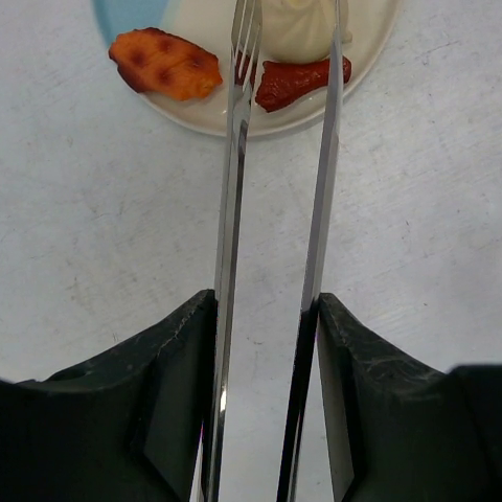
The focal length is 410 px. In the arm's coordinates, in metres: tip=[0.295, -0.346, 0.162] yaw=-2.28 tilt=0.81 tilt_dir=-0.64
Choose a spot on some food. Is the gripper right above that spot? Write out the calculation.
Food: at (155, 60)
Spot straight below the gripper: (290, 263)
Error right in the image: about -0.085 m
Error up in the image: about 0.133 m
Image right, in the arm's axes = (cos(yaw), sin(yaw)) = (cos(-2.28), sin(-2.28)) = (-0.651, -0.759)
Image up, in the arm's axes = (-sin(yaw), cos(yaw)) = (0.759, -0.651)
Move = error right * image right + error up * image up = -0.085 * (-0.651, -0.759) + 0.133 * (0.759, -0.651) = (0.156, -0.022) m
Goal = tip + move = (0.295, -0.346) + (0.156, -0.022) = (0.451, -0.368) m
Distance to move = sqrt(0.156^2 + (-0.022)^2) = 0.158 m
Lined up (within 0.02 m)? 0.158 >= 0.02, so no
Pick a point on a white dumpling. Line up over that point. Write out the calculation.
White dumpling: at (299, 26)
Spot straight below the gripper: (290, 263)
Error right in the image: about 0.007 m
Error up in the image: about 0.143 m
Image right, in the arm's axes = (cos(yaw), sin(yaw)) = (cos(-2.28), sin(-2.28)) = (-0.651, -0.759)
Image up, in the arm's axes = (-sin(yaw), cos(yaw)) = (0.759, -0.651)
Move = error right * image right + error up * image up = 0.007 * (-0.651, -0.759) + 0.143 * (0.759, -0.651) = (0.104, -0.098) m
Goal = tip + move = (0.295, -0.346) + (0.104, -0.098) = (0.399, -0.444) m
Distance to move = sqrt(0.104^2 + (-0.098)^2) = 0.143 m
Already lined up (within 0.02 m)? 0.143 >= 0.02, so no
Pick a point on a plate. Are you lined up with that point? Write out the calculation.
Plate: at (201, 21)
Spot straight below the gripper: (290, 263)
Error right in the image: about -0.060 m
Error up in the image: about 0.166 m
Image right, in the arm's axes = (cos(yaw), sin(yaw)) = (cos(-2.28), sin(-2.28)) = (-0.651, -0.759)
Image up, in the arm's axes = (-sin(yaw), cos(yaw)) = (0.759, -0.651)
Move = error right * image right + error up * image up = -0.060 * (-0.651, -0.759) + 0.166 * (0.759, -0.651) = (0.165, -0.063) m
Goal = tip + move = (0.295, -0.346) + (0.165, -0.063) = (0.460, -0.409) m
Distance to move = sqrt(0.165^2 + (-0.063)^2) = 0.177 m
Lined up (within 0.02 m)? 0.177 >= 0.02, so no
